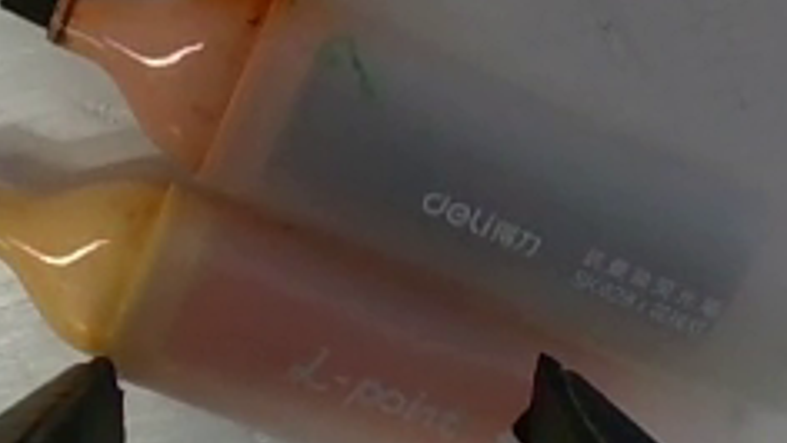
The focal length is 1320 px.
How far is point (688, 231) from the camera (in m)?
0.15
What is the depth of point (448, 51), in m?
0.14
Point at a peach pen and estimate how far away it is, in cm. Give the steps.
Pixel: (298, 108)
Edge pixels: (400, 260), (481, 74)
Apparent size = sqrt((481 - 400)^2 + (260 - 74)^2) = 203 px
Physical size ≈ 2.2 cm
Depth = focal length * physical size / apparent size = 1320 * 2.2 / 203 = 14.3 cm
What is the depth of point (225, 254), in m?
0.14
